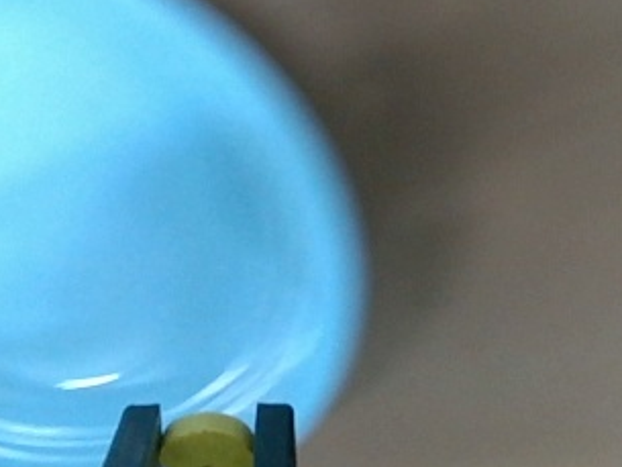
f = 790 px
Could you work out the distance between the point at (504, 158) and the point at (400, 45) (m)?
Taking depth into account, the point at (504, 158) and the point at (400, 45) are 0.044 metres apart.
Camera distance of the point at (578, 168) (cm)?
In this image, the depth of the point at (578, 168) is roughly 21.9 centimetres.
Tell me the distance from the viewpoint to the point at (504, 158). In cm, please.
The point at (504, 158) appears at a camera distance of 21.8 centimetres.
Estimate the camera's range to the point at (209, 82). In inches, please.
The camera sees the point at (209, 82) at a depth of 7.4 inches.
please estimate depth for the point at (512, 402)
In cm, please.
Along the camera's viewing axis, the point at (512, 402) is 26.6 centimetres out.
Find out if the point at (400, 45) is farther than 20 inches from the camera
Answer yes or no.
no
